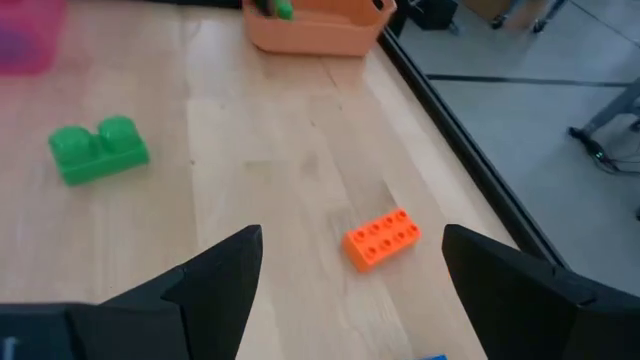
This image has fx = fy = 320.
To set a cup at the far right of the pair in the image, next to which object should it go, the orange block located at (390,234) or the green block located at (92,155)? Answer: The orange block.
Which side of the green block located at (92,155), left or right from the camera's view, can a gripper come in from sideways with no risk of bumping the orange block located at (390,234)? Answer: Left.
